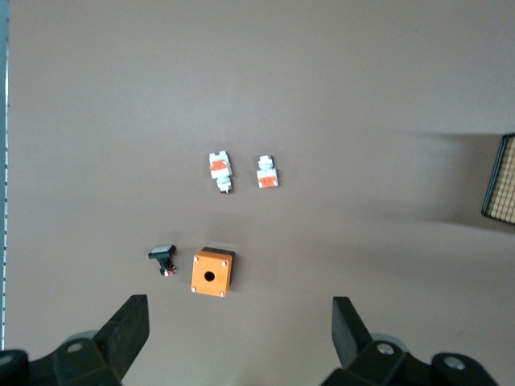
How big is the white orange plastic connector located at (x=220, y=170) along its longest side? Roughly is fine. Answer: around 8 cm
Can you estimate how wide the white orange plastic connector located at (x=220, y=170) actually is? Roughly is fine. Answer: around 4 cm
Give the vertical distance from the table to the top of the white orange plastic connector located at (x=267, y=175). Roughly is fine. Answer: around 3 cm
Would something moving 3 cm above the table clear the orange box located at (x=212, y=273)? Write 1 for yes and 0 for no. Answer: 0
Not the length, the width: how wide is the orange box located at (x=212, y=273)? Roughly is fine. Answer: around 8 cm
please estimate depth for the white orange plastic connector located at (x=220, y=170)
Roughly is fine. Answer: around 63 cm
